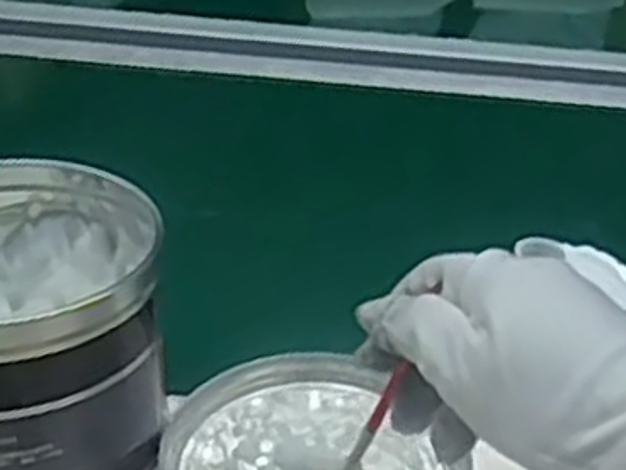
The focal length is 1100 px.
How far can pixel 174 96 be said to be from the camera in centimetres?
170.8

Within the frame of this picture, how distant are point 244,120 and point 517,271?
1.376m

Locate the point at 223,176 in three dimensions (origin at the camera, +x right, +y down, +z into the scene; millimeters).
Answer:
(-144, -95, 1777)

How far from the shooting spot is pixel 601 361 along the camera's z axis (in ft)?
1.135

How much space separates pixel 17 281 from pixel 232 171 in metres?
1.277

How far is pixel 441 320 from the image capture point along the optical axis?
367mm

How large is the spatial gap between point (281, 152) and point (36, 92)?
0.390 metres

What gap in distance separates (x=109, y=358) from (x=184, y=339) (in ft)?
4.407

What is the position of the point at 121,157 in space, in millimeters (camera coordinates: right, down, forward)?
(-307, -125, 1774)

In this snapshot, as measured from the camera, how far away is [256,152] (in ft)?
5.797

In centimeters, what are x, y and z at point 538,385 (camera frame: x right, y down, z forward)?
(7.2, 4.8, 34.7)

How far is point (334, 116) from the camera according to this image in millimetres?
1673

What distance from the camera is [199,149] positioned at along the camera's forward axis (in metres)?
1.753

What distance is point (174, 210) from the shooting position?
5.870 ft

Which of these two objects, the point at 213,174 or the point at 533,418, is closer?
the point at 533,418

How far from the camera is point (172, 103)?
171.7 cm

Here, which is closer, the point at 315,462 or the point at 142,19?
the point at 315,462

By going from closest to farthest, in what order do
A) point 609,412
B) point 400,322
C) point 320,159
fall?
point 609,412 < point 400,322 < point 320,159

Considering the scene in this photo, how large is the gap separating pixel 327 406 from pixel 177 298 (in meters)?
1.252

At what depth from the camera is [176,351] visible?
69.35 inches

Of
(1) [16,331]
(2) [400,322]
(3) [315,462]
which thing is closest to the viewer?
(2) [400,322]

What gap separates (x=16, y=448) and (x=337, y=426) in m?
0.147

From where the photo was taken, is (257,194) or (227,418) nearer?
(227,418)
